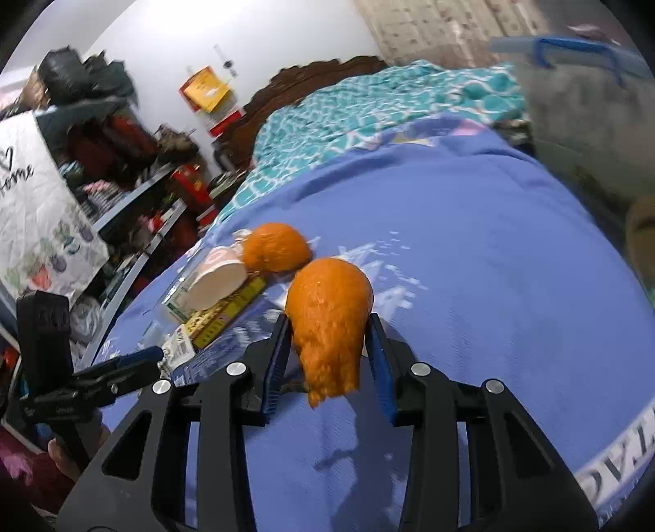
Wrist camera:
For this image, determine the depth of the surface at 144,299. Looks like 589 mm.
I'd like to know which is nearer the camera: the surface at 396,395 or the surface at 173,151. Going with the surface at 396,395.
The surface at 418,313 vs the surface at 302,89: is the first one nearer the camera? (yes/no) Yes.
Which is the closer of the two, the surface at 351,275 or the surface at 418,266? The surface at 351,275, it seems.
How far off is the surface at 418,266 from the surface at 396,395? 166 mm or so.
